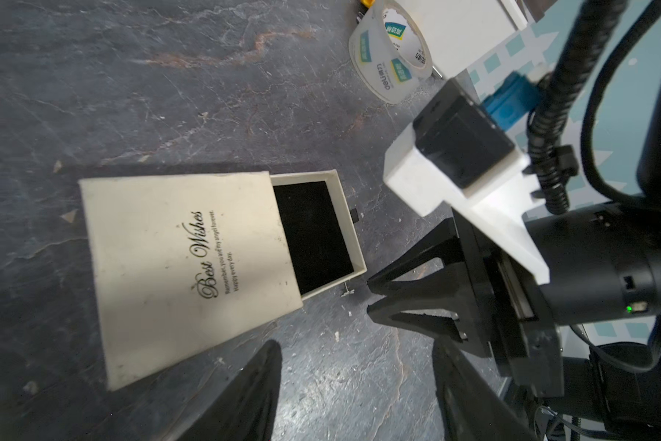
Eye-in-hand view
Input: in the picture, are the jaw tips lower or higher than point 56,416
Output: Higher.
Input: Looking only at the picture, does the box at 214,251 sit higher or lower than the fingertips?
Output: Higher.
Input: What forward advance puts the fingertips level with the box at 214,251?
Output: Approx. 4 cm.
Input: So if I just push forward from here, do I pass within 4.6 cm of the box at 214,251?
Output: no
